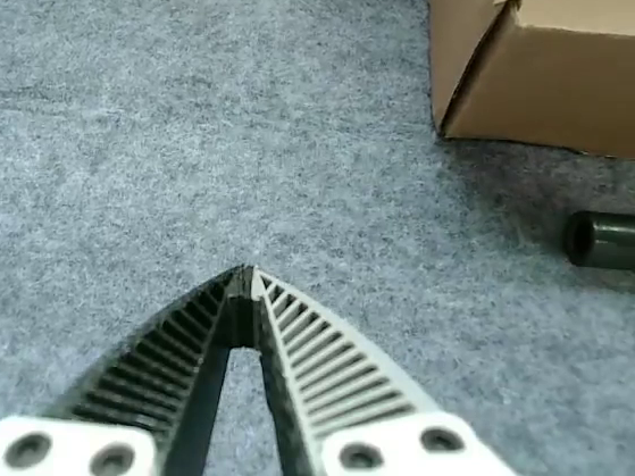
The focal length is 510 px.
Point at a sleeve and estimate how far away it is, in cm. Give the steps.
Position in the image: (599, 239)
Opposite edges: (597, 268), (602, 212)
Apparent size = sqrt((602 - 597)^2 + (268 - 212)^2) = 56 px
Physical size: about 1.8 cm
Depth = focal length * physical size / apparent size = 510 * 1.8 / 56 = 16.4 cm
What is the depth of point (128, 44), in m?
0.207
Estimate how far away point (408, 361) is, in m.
0.156
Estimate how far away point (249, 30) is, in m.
0.209
